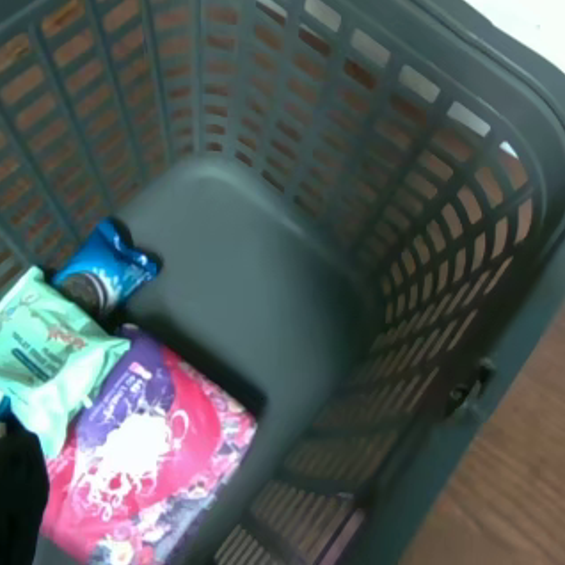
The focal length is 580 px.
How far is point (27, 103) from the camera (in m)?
0.324
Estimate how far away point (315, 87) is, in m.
0.379
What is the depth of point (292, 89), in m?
0.396
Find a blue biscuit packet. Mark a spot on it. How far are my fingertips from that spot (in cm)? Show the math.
Where the fingertips would meet: pixel (311, 463), depth ≈ 9.5 cm
Blue biscuit packet: pixel (109, 269), depth ≈ 44.0 cm
Ahead = object depth − fingertip depth = 44.0 − 9.5 = 34.5 cm
Right of the fingertips ≈ -15.7 cm
Down from the fingertips ≈ -2.6 cm
Straight-line distance = √(ahead² + right² + down²) = √(34.5² + (-15.7)² + (-2.6)²) = 38.0 cm
